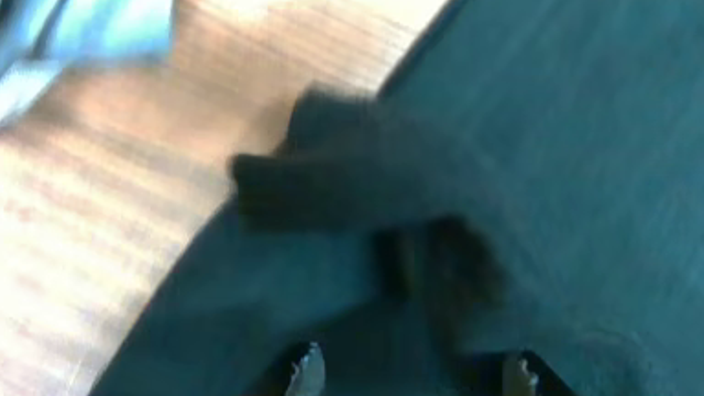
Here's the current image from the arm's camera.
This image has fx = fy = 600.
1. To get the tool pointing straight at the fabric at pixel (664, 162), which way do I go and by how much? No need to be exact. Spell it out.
Right by six centimetres, then up by one centimetre.
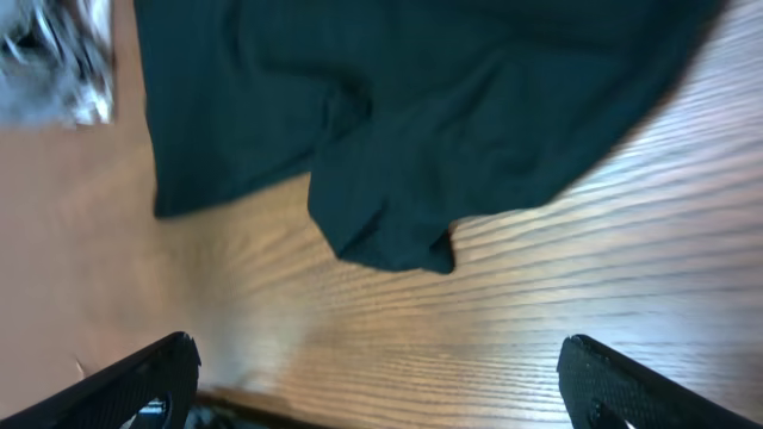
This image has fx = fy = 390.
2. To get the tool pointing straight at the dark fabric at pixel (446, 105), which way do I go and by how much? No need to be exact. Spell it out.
Right by four centimetres, then up by three centimetres.
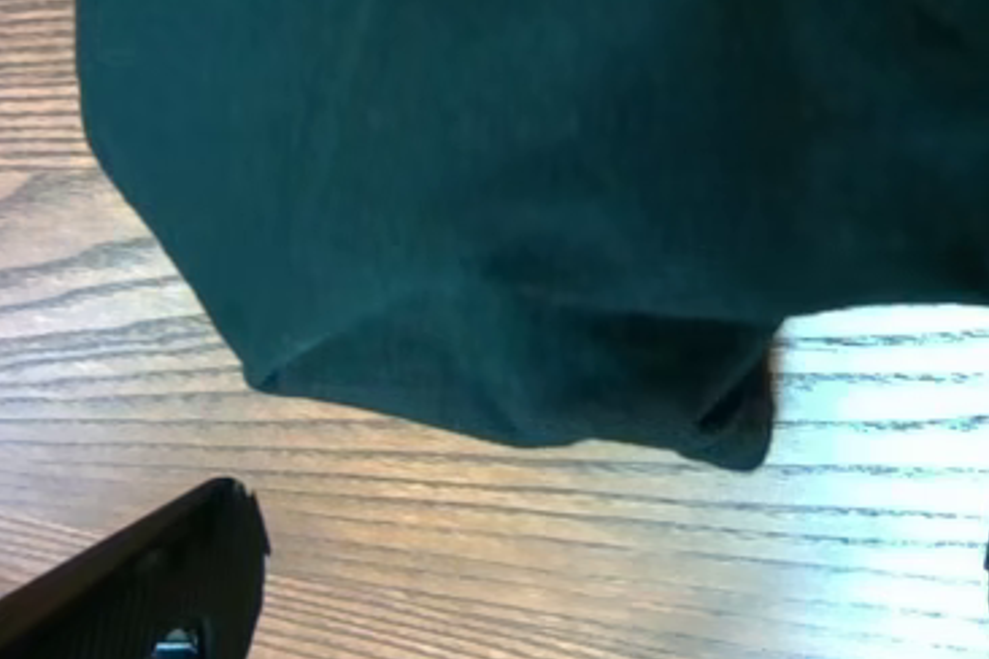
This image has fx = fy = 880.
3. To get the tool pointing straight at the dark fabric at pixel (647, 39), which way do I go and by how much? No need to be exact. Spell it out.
Right by zero centimetres, then up by four centimetres.
